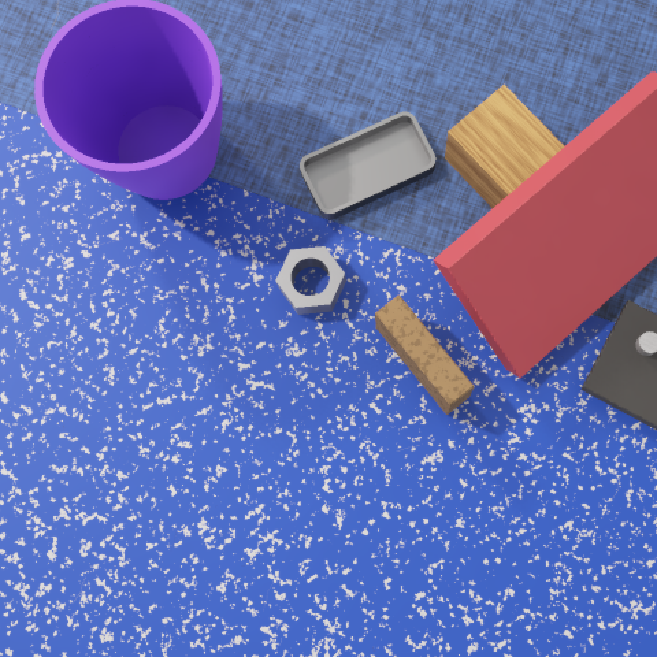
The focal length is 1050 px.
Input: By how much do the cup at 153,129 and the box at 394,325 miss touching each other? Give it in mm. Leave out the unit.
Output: 118
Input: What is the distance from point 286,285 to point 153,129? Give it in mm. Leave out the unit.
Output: 123
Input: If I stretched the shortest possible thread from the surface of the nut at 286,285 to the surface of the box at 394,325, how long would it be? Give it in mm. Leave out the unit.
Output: 26
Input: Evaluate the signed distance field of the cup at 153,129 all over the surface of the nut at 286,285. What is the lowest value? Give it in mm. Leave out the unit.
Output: 62
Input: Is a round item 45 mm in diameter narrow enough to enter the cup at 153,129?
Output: yes
